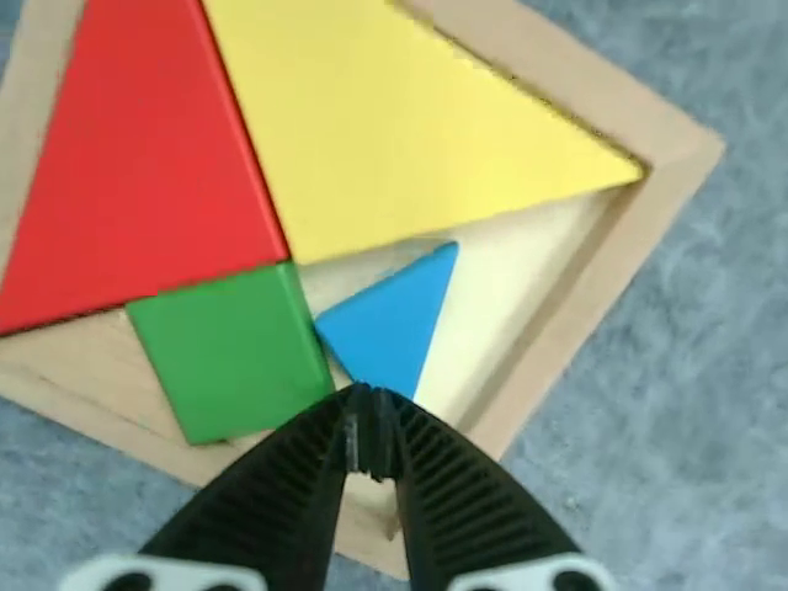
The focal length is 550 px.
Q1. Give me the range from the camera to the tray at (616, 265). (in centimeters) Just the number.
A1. 11.3

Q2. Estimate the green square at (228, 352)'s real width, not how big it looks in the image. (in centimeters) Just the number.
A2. 3.6

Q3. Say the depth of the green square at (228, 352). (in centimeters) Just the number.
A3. 11.9

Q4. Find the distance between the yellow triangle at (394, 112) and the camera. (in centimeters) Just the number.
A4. 10.2

